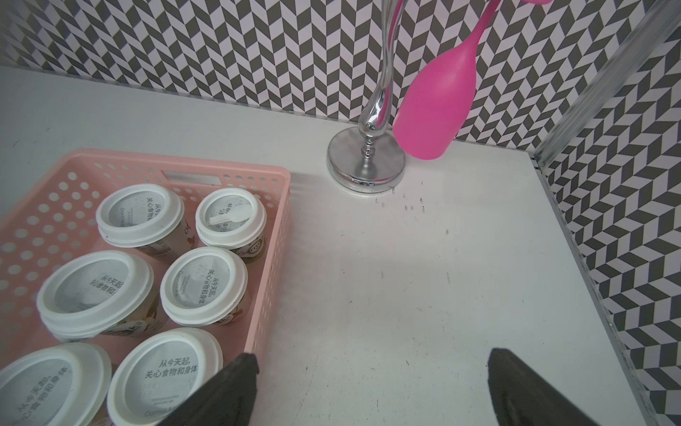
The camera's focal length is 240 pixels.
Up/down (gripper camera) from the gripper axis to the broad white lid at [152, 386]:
down
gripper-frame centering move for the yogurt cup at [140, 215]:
left 0.240 m, down 0.021 m
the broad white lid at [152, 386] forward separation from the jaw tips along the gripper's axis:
0.051 m
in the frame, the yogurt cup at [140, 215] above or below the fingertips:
above
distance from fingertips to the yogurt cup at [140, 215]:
0.295 m
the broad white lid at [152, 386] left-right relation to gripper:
left
